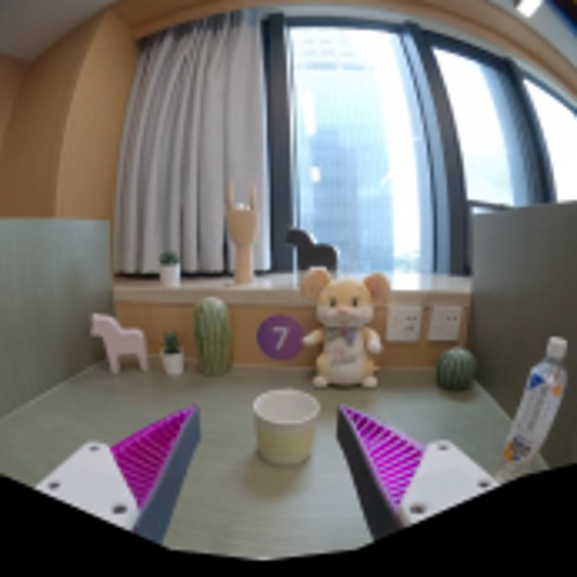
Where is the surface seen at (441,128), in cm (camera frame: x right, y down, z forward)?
(72.3, -73.5, 104.9)

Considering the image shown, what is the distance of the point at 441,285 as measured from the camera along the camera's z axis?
75.8cm

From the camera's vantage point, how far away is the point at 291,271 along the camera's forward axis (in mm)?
1198

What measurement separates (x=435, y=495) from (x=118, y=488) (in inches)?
3.95

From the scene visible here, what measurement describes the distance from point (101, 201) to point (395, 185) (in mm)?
1290

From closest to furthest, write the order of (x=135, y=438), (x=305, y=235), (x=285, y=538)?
(x=135, y=438), (x=285, y=538), (x=305, y=235)

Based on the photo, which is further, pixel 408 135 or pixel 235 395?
pixel 408 135

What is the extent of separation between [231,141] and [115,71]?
2.353ft

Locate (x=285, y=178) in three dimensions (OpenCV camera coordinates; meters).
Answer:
(-0.008, -0.460, 1.160)

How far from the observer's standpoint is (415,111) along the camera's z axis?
1.179m

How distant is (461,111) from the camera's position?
1090 mm

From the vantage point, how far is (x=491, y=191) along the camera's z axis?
45.17 inches

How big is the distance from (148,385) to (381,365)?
22.34 inches

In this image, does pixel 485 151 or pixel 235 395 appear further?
pixel 485 151

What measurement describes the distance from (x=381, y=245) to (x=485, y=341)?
0.803 meters

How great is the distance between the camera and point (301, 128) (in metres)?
1.237

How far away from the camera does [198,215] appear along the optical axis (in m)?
0.996

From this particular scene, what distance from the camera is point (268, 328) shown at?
28.00 inches

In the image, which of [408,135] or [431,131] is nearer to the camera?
[431,131]

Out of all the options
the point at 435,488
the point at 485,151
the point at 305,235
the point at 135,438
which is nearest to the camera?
the point at 435,488

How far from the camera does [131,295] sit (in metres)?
0.748

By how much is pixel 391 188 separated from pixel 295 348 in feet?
3.099

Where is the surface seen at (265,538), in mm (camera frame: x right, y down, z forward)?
(-18, 273, 228)
